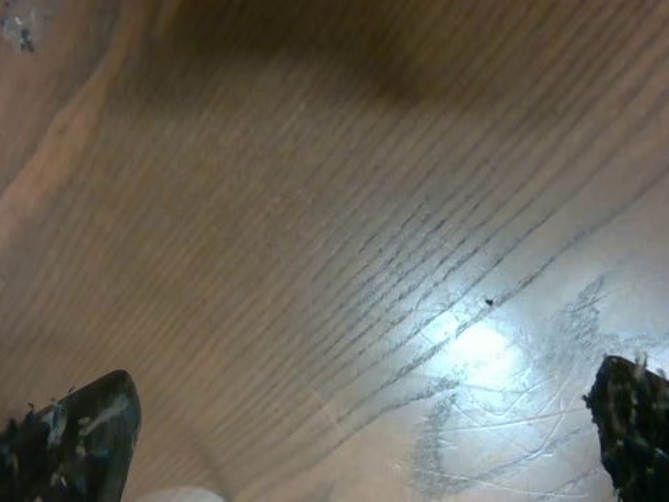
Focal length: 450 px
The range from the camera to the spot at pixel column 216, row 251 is 0.19 m.
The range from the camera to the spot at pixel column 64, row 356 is 0.22 m.
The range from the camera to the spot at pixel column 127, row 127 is 0.18 m.
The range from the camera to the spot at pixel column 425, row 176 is 0.17 m.
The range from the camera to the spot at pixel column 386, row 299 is 0.18 m.
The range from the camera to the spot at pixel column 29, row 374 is 0.23 m.
